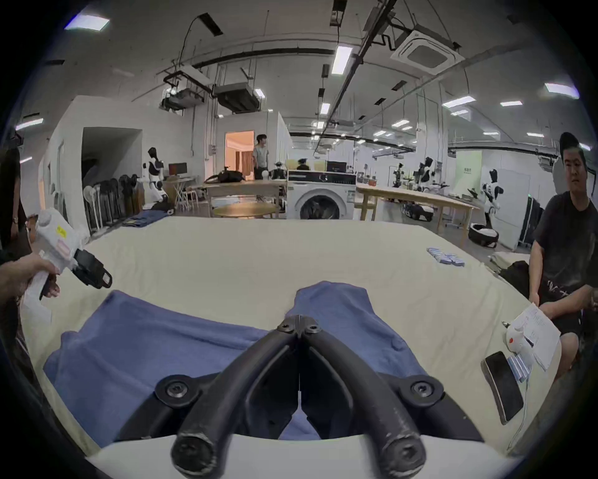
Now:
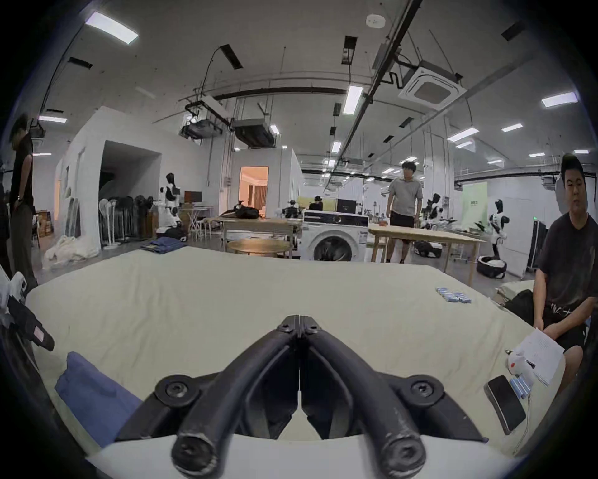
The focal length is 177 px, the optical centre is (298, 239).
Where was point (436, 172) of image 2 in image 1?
[429, 137]
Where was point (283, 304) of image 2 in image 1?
[249, 262]
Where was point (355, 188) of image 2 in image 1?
[345, 151]
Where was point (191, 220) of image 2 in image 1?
[177, 192]
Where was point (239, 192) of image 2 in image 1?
[225, 159]
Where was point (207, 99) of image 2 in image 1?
[186, 68]
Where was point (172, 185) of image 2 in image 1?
[155, 159]
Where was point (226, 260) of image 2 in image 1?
[200, 222]
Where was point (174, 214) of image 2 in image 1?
[159, 188]
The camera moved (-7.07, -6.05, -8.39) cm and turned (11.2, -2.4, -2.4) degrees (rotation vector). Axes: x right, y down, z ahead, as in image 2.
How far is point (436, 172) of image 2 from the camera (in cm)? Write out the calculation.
Same point in image 1: (429, 137)
Lens distortion: too large to triangulate
Estimated depth ≈ 493.1 cm
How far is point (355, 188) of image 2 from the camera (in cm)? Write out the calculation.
Same point in image 1: (345, 151)
Lens distortion: too large to triangulate
Estimated depth ≈ 770.3 cm
